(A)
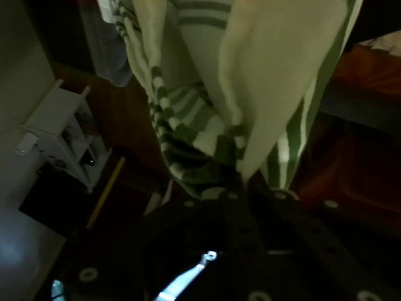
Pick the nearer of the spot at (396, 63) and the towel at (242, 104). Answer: The towel at (242, 104).
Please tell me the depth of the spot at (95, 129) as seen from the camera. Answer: 9.6 feet.
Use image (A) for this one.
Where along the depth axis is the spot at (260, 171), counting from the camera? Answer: 0.5 feet.
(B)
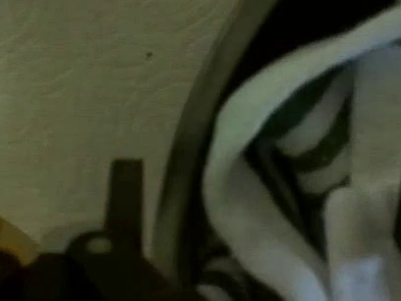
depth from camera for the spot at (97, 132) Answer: 1.0 feet.
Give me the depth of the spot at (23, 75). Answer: 1.0 feet.
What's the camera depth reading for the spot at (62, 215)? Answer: 1.0 feet.
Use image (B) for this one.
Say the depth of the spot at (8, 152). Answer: 1.0 feet.
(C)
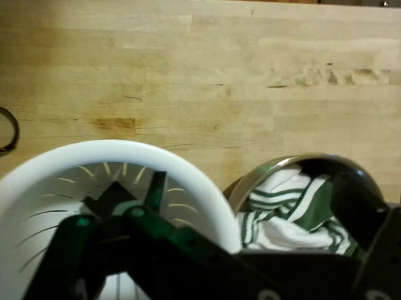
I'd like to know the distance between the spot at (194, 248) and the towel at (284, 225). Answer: 1.1 feet.
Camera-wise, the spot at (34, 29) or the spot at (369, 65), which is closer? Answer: The spot at (34, 29).
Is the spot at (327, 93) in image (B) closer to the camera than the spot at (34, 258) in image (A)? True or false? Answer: True.
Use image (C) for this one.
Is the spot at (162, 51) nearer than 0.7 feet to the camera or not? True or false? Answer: False.
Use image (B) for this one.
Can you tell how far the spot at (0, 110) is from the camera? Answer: 1.0 feet.
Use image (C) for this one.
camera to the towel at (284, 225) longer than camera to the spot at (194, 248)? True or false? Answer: True.
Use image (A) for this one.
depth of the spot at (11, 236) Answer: 8.6 feet.
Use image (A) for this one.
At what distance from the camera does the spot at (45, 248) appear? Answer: 10.6 feet.
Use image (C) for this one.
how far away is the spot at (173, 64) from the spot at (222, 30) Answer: 0.3 feet.
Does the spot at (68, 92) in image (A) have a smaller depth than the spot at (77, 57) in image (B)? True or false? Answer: False.
